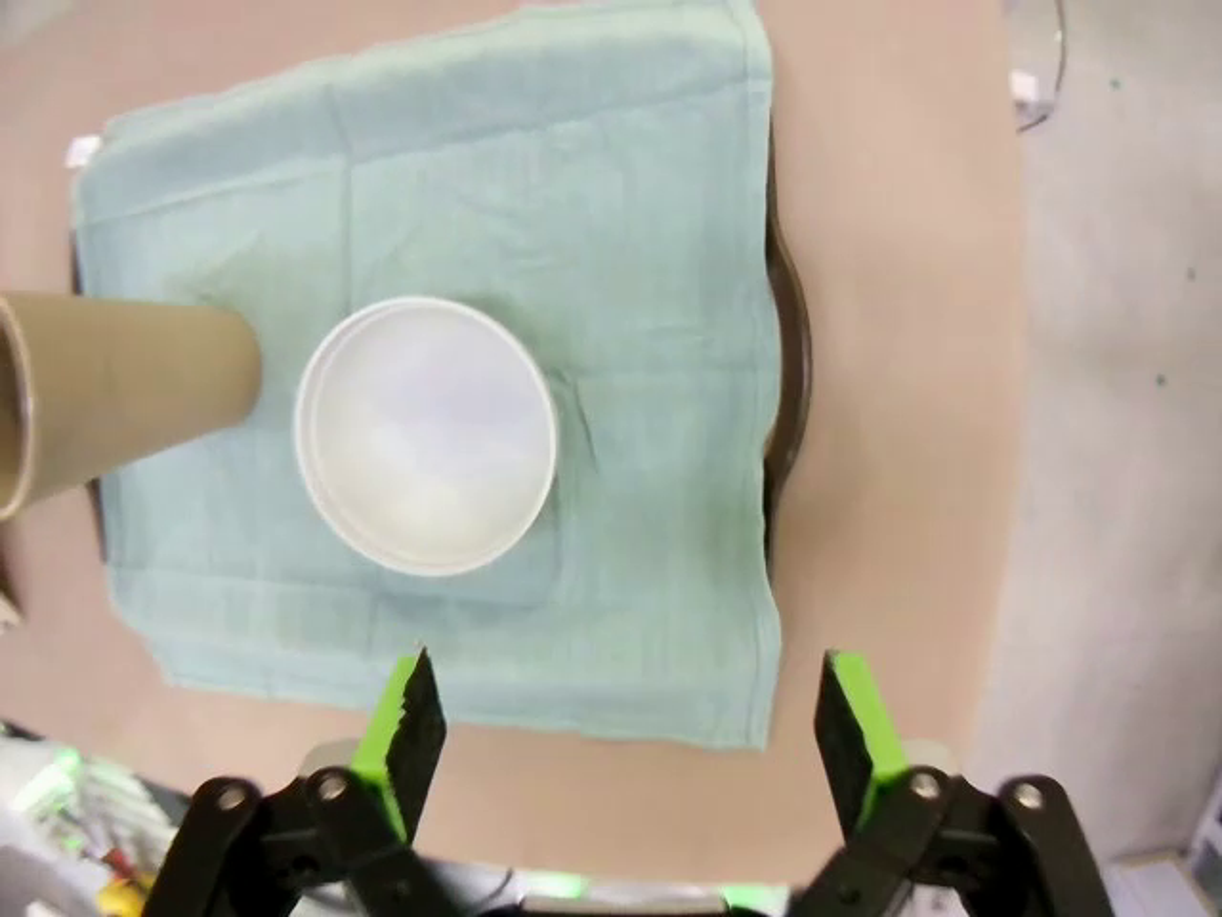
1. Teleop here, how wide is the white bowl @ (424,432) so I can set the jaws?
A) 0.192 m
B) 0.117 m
B) 0.117 m
